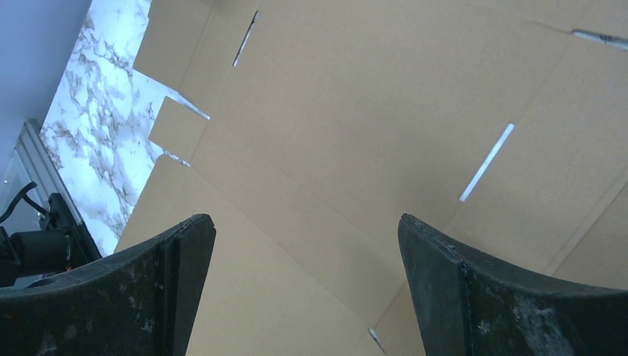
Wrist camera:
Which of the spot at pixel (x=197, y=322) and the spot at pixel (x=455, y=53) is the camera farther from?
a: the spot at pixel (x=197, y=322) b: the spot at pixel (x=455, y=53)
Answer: a
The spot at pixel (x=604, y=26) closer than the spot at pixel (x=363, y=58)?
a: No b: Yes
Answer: b
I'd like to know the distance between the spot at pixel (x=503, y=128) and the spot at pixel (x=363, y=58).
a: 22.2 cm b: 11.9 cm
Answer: b
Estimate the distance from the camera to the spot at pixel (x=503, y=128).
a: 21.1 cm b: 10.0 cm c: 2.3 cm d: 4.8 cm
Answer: a
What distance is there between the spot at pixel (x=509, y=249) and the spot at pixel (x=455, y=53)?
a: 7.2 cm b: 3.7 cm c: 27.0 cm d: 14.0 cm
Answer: d
